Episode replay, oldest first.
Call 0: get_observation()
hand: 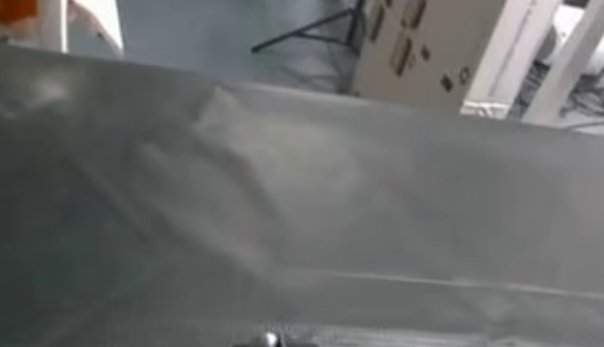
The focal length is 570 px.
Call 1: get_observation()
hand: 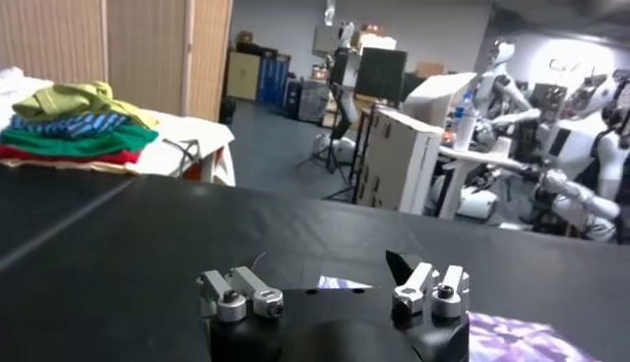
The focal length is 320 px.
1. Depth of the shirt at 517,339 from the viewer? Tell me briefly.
Close to 314 mm.
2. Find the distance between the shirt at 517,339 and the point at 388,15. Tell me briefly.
That's roughly 7179 mm.
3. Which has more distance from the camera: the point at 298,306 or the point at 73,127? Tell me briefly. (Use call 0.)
The point at 73,127 is the farther one.
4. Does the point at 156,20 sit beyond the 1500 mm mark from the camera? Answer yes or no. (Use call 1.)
yes
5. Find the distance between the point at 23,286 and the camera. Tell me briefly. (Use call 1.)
Looks like 321 mm.
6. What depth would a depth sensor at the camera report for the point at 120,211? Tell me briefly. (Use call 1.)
The depth is 484 mm.
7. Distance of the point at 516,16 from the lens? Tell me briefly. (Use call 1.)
That's 5563 mm.
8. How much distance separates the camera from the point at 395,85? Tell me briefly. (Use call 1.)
Approximately 2148 mm.
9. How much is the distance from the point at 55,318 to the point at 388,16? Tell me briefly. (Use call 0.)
About 1608 mm.
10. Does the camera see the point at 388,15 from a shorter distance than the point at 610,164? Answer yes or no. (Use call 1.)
no
